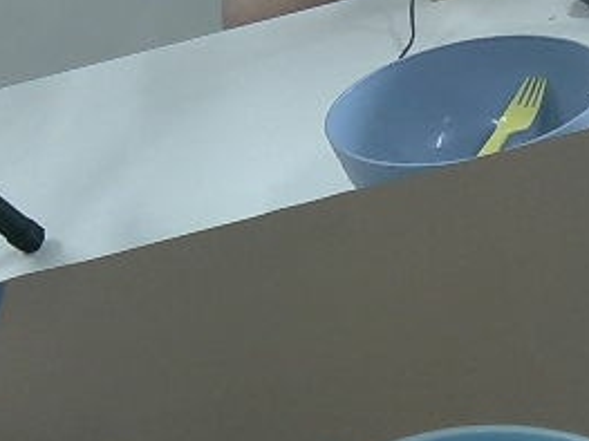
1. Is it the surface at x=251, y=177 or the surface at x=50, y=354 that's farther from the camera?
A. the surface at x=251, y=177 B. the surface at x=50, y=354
A. the surface at x=251, y=177
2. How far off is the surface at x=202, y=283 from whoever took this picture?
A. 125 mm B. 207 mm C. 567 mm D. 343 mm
C. 567 mm
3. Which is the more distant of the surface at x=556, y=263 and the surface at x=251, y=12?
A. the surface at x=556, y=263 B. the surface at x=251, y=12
B. the surface at x=251, y=12
